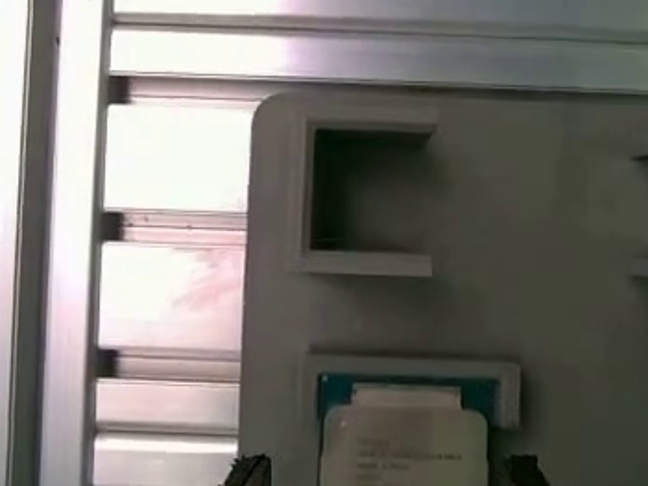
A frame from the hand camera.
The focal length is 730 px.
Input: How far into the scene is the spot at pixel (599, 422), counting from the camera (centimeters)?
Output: 20 centimeters
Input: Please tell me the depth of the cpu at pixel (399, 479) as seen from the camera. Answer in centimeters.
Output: 19 centimeters
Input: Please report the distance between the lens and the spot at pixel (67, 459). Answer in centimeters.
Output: 22 centimeters
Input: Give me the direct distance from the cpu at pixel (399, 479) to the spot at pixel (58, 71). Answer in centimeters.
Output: 15 centimeters
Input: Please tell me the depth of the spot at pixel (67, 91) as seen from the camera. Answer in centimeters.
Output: 21 centimeters
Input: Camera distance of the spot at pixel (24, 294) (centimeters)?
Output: 21 centimeters
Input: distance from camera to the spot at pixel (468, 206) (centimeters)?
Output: 20 centimeters
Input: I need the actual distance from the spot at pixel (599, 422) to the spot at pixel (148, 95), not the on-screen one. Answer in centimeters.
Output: 16 centimeters
